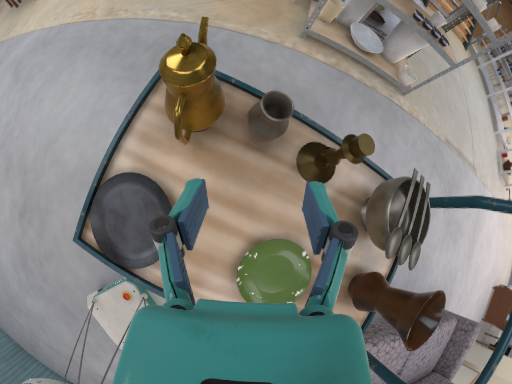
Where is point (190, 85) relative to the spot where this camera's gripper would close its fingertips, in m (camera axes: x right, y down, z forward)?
(-0.071, -0.123, 0.062)

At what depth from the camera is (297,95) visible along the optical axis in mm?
1106

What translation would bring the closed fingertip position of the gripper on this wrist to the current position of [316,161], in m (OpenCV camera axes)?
(0.109, -0.062, 0.220)

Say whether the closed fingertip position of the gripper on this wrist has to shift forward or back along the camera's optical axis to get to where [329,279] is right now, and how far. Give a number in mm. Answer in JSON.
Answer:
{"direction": "back", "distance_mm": 62}

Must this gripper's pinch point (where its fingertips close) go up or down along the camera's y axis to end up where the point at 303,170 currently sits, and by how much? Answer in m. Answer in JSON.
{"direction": "up", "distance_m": 0.046}

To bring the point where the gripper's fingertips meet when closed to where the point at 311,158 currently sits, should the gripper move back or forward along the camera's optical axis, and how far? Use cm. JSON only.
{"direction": "forward", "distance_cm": 22.7}

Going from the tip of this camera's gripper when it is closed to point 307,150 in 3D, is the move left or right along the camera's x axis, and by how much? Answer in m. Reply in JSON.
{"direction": "right", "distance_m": 0.096}

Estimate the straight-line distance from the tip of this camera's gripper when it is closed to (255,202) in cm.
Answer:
22.3

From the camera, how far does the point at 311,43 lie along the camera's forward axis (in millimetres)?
1154

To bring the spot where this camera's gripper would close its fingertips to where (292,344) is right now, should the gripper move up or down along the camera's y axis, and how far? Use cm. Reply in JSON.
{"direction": "down", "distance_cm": 3.2}

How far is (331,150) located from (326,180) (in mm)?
80

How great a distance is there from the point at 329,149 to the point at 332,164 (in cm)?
2.5

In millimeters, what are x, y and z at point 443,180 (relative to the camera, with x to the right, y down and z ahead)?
(1743, -107, 1367)

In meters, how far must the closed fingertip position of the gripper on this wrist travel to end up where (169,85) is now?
0.172

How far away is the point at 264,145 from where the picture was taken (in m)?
0.360

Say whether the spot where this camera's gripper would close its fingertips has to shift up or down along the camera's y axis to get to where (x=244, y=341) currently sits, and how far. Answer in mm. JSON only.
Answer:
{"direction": "down", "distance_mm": 31}

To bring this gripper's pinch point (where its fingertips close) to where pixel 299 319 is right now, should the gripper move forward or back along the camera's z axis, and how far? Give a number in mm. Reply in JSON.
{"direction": "back", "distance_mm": 86}

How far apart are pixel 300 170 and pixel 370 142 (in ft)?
0.498

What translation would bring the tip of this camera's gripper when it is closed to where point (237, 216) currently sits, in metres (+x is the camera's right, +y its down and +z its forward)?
(-0.031, 0.035, 0.216)

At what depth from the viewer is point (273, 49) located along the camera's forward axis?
1096 millimetres
